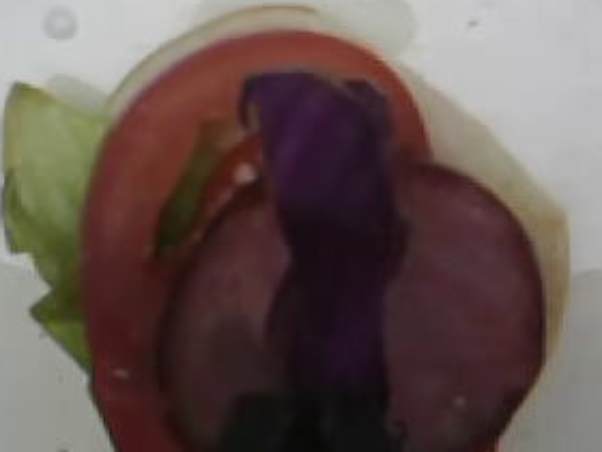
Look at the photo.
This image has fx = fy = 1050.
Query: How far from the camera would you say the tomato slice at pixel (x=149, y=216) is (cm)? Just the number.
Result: 16.5
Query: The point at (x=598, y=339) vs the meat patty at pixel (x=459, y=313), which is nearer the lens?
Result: meat patty at pixel (x=459, y=313)
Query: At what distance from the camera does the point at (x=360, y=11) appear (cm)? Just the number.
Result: 18.7
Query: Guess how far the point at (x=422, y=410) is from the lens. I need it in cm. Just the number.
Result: 16.0
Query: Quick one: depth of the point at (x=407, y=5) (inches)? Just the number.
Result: 7.3
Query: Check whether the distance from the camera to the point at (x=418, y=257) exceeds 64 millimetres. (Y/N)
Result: Y
